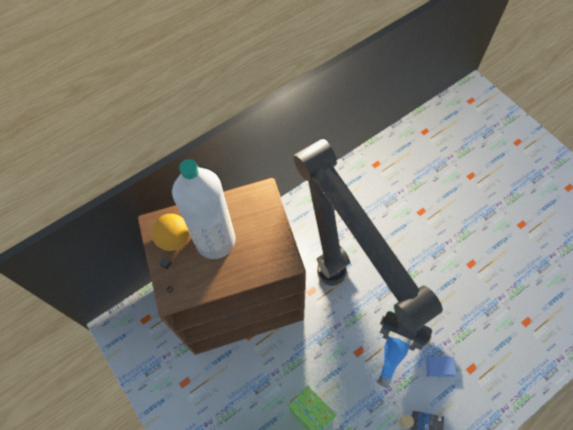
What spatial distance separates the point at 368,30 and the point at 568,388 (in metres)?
2.099

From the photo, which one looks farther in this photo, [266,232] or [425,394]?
[425,394]

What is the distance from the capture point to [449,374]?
53.68 inches

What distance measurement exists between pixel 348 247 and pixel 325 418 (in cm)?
53.5

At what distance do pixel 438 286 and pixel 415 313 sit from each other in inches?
20.67

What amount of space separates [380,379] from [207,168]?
0.669m

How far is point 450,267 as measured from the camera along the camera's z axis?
5.013 feet

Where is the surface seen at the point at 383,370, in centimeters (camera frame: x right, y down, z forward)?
(24.1, 38.5, 126.9)

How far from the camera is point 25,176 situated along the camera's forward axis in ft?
8.460

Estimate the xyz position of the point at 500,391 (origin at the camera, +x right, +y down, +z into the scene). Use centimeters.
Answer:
(57.5, 47.2, 137.2)

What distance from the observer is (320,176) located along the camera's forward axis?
1.111 metres

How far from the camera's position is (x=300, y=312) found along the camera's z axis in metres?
1.457

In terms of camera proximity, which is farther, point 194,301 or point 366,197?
point 366,197

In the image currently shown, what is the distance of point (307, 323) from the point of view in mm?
1462

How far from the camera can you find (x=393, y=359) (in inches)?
50.02

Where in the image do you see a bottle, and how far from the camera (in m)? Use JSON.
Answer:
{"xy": [203, 210], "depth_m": 0.907}

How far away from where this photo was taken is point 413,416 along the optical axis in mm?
1332

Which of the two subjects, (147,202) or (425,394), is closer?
(147,202)
